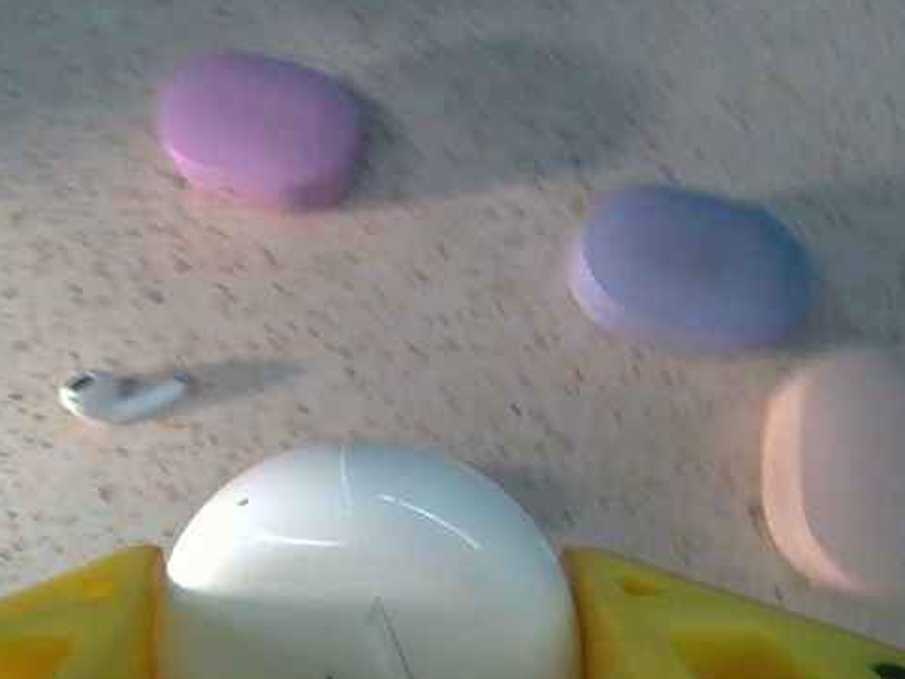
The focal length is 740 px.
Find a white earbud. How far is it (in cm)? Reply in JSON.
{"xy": [104, 395], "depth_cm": 19.9}
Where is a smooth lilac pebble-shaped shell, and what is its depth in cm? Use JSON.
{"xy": [678, 268], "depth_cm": 18.8}
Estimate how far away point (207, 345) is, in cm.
21.3
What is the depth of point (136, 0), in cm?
25.5
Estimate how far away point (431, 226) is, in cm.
22.2
